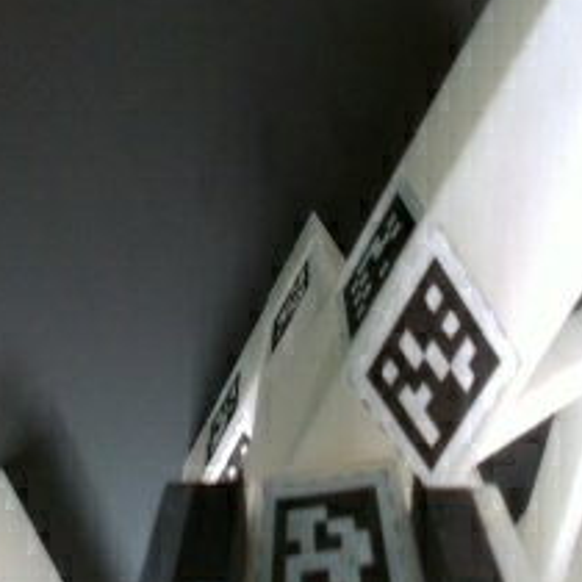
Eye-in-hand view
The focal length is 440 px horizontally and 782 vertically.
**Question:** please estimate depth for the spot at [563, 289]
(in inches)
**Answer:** 3.6 in

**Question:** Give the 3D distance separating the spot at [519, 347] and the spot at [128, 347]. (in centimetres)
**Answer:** 16.3 cm

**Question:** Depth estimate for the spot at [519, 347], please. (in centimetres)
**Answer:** 9.4 cm

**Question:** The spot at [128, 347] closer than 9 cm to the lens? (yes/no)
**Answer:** No

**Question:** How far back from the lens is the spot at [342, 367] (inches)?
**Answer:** 3.7 in

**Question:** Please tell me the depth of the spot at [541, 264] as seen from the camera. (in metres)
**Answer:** 0.092 m

